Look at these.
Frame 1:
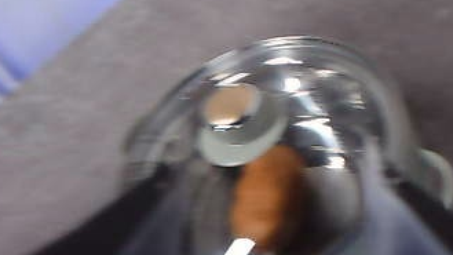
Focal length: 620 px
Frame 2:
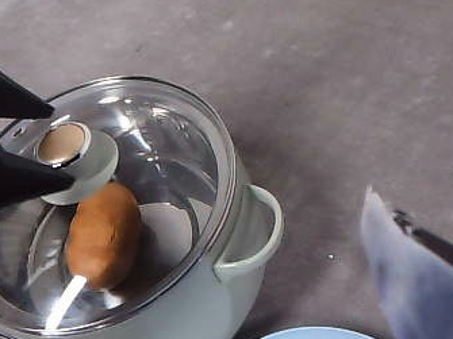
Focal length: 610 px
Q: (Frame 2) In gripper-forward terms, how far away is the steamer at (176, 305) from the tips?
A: Approx. 22.8 centimetres.
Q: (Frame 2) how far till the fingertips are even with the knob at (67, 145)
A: Roughly 29.6 centimetres.
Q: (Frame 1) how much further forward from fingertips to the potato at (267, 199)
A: Roughly 30.5 centimetres ahead of the tips.
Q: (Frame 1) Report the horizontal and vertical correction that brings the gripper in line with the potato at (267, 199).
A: Move 0.8 centimetres left and 21.5 centimetres down.
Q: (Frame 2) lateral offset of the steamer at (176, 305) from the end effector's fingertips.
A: About 1.3 centimetres right.
